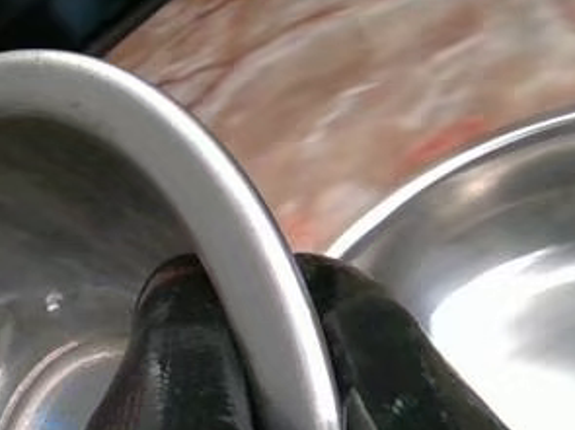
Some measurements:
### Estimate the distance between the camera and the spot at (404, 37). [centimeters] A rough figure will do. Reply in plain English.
From where the picture was taken, the spot at (404, 37) is about 51 cm away.

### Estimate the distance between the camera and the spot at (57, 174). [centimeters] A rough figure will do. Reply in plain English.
From where the picture was taken, the spot at (57, 174) is about 12 cm away.

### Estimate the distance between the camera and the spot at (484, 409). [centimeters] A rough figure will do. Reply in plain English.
From where the picture was taken, the spot at (484, 409) is about 7 cm away.

